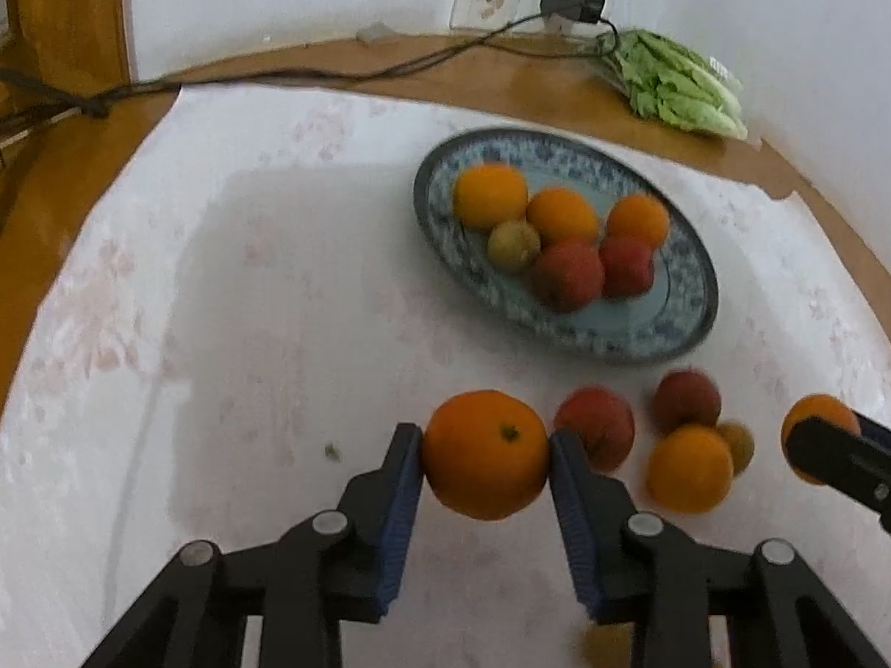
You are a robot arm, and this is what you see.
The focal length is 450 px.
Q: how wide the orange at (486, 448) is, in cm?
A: Approximately 3.2 centimetres.
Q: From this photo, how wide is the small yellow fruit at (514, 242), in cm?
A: I'd say 2.5 centimetres.
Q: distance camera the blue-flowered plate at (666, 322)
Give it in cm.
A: Close to 21.7 centimetres.
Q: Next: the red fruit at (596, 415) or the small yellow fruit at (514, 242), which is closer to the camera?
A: Should be the red fruit.
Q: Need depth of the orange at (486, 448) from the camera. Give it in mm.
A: Roughly 105 millimetres from the viewpoint.
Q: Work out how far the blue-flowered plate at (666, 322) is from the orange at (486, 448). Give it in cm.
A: It's about 14.9 centimetres.
